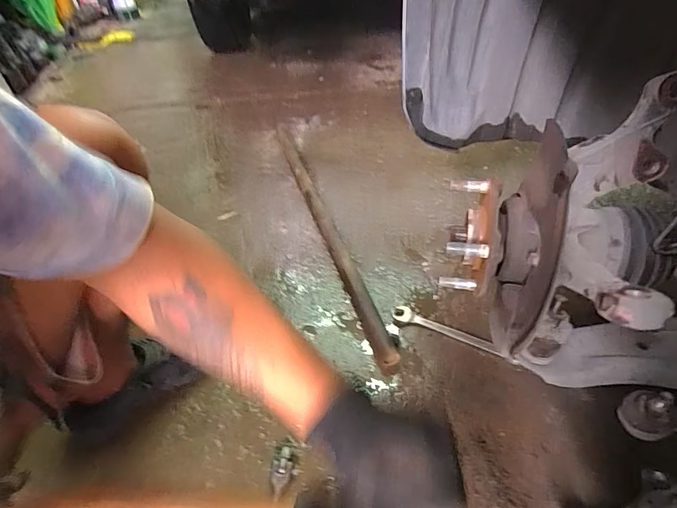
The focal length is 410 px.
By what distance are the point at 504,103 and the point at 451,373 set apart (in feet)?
1.414

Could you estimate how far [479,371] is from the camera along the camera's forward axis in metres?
0.664

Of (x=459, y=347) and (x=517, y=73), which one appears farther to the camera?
(x=459, y=347)

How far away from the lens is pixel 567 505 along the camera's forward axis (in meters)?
0.515

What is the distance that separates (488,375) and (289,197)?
64.7 centimetres

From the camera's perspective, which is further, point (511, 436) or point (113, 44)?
point (113, 44)

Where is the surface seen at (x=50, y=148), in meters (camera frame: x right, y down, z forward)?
(-0.153, -0.056, 0.217)

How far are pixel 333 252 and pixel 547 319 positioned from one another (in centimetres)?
52.7

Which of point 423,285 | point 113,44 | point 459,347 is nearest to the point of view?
point 459,347

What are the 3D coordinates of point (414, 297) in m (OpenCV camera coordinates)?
(0.145, 0.084, 0.784)

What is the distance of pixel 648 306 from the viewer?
27.0cm

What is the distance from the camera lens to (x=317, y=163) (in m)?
1.204

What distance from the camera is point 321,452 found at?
577 millimetres

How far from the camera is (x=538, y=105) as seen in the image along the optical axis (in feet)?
2.000

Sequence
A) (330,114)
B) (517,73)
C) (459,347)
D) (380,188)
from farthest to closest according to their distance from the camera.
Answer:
(330,114)
(380,188)
(459,347)
(517,73)

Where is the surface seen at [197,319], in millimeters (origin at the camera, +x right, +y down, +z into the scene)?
(-103, 48, 298)

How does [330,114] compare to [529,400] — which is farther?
[330,114]

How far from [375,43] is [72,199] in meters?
1.994

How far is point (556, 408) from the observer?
0.606 m

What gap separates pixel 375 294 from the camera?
79.9 cm

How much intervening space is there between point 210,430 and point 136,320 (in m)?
0.381

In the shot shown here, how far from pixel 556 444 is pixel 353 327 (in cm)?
34.7

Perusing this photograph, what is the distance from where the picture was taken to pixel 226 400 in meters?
0.661
